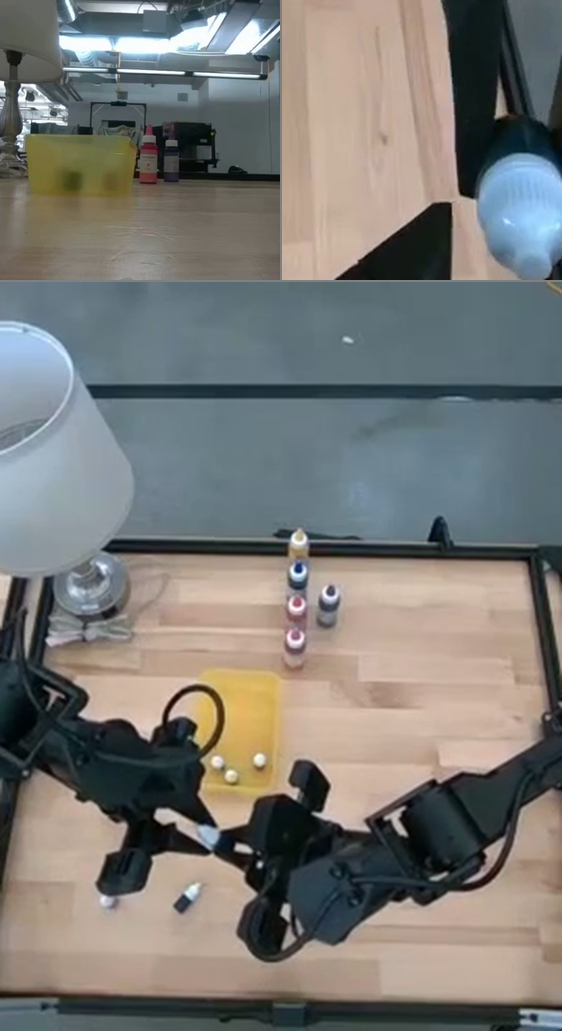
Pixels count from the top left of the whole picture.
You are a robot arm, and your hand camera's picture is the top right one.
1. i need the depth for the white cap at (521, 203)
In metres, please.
roughly 0.090 metres
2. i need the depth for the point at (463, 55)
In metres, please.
roughly 0.108 metres
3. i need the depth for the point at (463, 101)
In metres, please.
roughly 0.111 metres
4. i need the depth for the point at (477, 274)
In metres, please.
roughly 0.433 metres
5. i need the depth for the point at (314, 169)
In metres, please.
roughly 0.444 metres
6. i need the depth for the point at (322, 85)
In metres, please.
roughly 0.480 metres
